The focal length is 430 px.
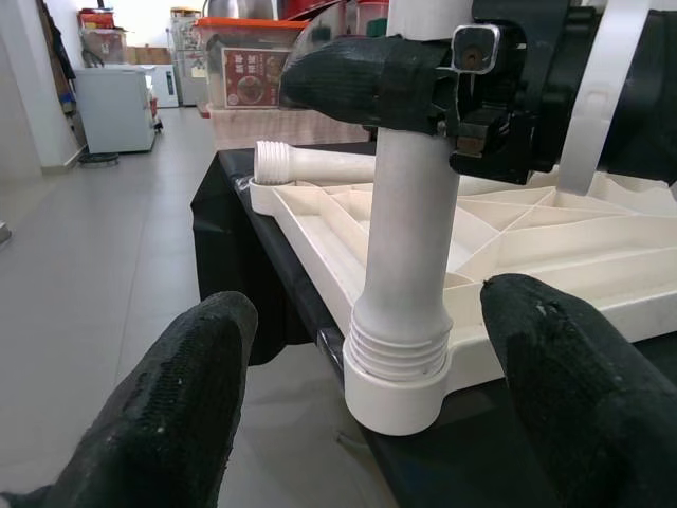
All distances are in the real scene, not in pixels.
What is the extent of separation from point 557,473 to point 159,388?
0.213 ft

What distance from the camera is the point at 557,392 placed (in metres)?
0.07

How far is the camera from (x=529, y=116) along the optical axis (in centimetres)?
12.6

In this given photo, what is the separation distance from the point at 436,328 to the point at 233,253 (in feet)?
2.02

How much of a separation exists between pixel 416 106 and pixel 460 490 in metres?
0.17

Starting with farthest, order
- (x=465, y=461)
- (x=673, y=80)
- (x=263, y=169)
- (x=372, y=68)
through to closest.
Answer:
(x=263, y=169), (x=465, y=461), (x=372, y=68), (x=673, y=80)

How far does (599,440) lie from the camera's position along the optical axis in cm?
6.0

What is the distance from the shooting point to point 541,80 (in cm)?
12.0

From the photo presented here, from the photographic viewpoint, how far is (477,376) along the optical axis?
0.25 meters

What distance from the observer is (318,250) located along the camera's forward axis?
1.088 ft

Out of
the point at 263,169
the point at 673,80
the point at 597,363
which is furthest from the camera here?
the point at 263,169

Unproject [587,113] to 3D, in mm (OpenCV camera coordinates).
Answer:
(69, -40, 118)

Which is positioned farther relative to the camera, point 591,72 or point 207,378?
point 591,72

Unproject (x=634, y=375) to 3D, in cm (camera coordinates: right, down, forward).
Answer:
(4.2, 1.7, 6.1)

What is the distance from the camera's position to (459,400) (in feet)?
0.80

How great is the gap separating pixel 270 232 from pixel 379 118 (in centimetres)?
27.7

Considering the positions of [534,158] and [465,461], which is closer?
[534,158]

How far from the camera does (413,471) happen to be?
8.06 inches

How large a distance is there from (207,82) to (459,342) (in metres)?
1.20

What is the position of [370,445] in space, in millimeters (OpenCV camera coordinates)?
(16, 100, 224)

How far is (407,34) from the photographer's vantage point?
0.497 ft

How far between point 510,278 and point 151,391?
0.07 meters

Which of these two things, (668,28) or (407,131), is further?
(407,131)
